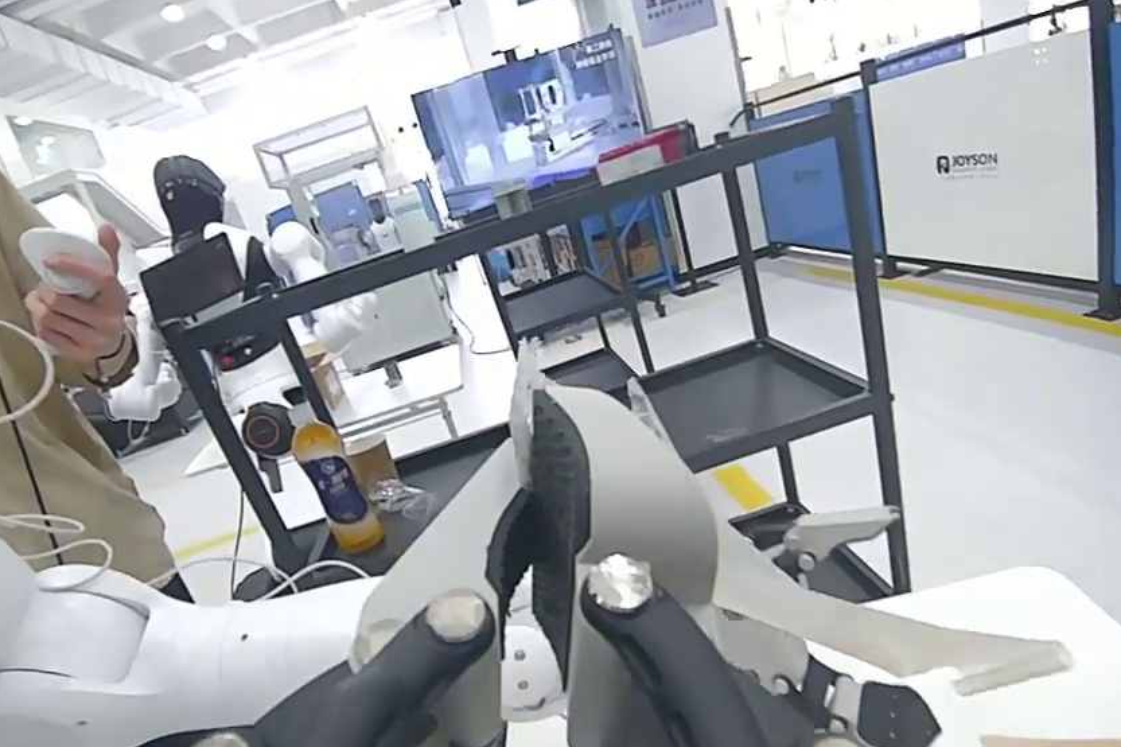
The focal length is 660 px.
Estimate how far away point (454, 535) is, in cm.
10.6
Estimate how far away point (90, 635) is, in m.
0.40
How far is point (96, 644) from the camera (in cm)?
39.5
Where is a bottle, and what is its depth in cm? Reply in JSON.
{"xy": [316, 447], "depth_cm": 79.8}
